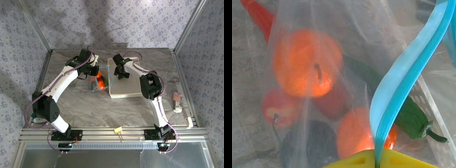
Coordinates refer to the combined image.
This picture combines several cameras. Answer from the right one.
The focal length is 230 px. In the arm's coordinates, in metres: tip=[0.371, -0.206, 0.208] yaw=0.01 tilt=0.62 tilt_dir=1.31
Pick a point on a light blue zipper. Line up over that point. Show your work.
Light blue zipper: pixel (417, 68)
Spot straight below the gripper: (349, 131)
Gap right in the picture ≈ 0.011 m
Gap up in the picture ≈ 0.035 m
Picture right, in the arm's axes = (cos(yaw), sin(yaw)) = (cos(0.01), sin(0.01)) = (1.000, 0.010)
Picture up, in the arm's axes = (-sin(yaw), cos(yaw)) = (-0.010, 1.000)
Move = gap right * picture right + gap up * picture up = 0.011 * (1.000, 0.010) + 0.035 * (-0.010, 1.000) = (0.011, 0.035) m
New position = tip + move = (0.371, -0.206) + (0.011, 0.035) = (0.382, -0.171) m
Length of the move = sqrt(0.011^2 + 0.035^2) = 0.037 m
Lined up already (within 0.02 m)? 0.037 >= 0.02, so no
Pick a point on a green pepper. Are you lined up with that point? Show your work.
Green pepper: pixel (408, 116)
Spot straight below the gripper: (349, 131)
Gap right in the picture ≈ 0.052 m
Gap up in the picture ≈ 0.014 m
Picture right, in the arm's axes = (cos(yaw), sin(yaw)) = (cos(0.01), sin(0.01)) = (1.000, 0.010)
Picture up, in the arm's axes = (-sin(yaw), cos(yaw)) = (-0.010, 1.000)
Move = gap right * picture right + gap up * picture up = 0.052 * (1.000, 0.010) + 0.014 * (-0.010, 1.000) = (0.052, 0.015) m
New position = tip + move = (0.371, -0.206) + (0.052, 0.015) = (0.423, -0.191) m
Length of the move = sqrt(0.052^2 + 0.015^2) = 0.054 m
Lined up (within 0.02 m)? 0.054 >= 0.02, so no
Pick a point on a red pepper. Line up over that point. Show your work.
Red pepper: pixel (257, 15)
Spot straight below the gripper: (349, 131)
Gap right in the picture ≈ -0.107 m
Gap up in the picture ≈ 0.130 m
Picture right, in the arm's axes = (cos(yaw), sin(yaw)) = (cos(0.01), sin(0.01)) = (1.000, 0.010)
Picture up, in the arm's axes = (-sin(yaw), cos(yaw)) = (-0.010, 1.000)
Move = gap right * picture right + gap up * picture up = -0.107 * (1.000, 0.010) + 0.130 * (-0.010, 1.000) = (-0.108, 0.129) m
New position = tip + move = (0.371, -0.206) + (-0.108, 0.129) = (0.263, -0.077) m
Length of the move = sqrt((-0.108)^2 + 0.129^2) = 0.168 m
Lined up already (within 0.02 m)? 0.168 >= 0.02, so no
